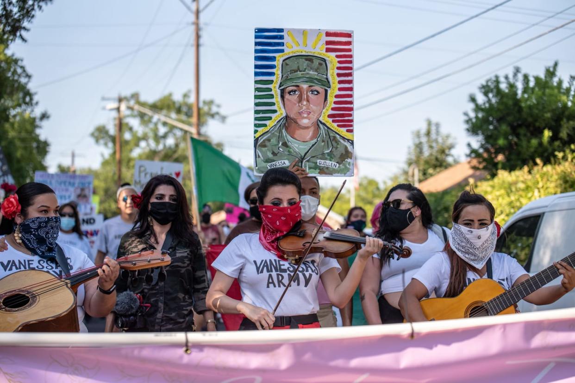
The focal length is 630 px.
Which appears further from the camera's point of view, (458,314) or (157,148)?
(157,148)

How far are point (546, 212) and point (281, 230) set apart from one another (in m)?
3.53

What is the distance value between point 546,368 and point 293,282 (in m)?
1.45

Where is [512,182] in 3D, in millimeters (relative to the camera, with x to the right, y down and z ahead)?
(4659, -182, 13016)

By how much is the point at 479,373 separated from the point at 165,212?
2.72m

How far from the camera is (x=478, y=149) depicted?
17.0 m

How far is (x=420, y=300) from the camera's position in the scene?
4094 mm

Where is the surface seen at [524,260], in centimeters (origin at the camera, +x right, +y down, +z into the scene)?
(266, 78, 706)

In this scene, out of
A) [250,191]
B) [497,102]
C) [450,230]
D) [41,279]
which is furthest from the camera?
[497,102]

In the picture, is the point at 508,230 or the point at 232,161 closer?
the point at 508,230

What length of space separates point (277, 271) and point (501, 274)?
5.07 feet

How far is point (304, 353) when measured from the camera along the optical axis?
99.2 inches

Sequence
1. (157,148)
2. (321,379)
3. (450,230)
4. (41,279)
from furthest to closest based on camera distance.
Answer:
(157,148), (450,230), (41,279), (321,379)

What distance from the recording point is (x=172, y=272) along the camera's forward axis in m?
4.54

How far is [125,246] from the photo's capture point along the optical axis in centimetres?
466

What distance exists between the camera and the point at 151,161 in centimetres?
1234

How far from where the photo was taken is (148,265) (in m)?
3.92

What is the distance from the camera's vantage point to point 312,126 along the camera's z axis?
5.07m

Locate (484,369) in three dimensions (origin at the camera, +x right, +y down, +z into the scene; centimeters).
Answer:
(82, 75, 263)

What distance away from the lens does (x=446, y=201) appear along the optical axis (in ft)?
49.9

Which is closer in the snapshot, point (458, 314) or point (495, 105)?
point (458, 314)

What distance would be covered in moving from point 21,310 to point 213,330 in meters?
1.31

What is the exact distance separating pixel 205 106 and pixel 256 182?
180ft
